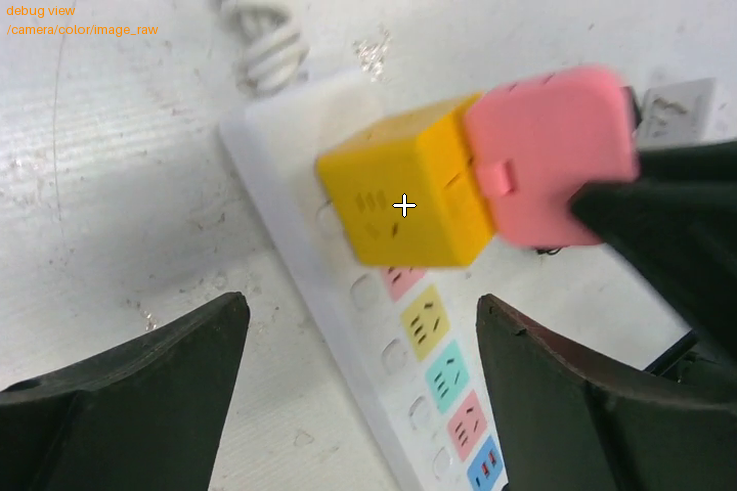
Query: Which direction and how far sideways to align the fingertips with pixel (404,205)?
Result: Looks like 1.7 cm right.
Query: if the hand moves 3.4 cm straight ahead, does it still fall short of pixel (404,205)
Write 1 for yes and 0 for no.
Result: 1
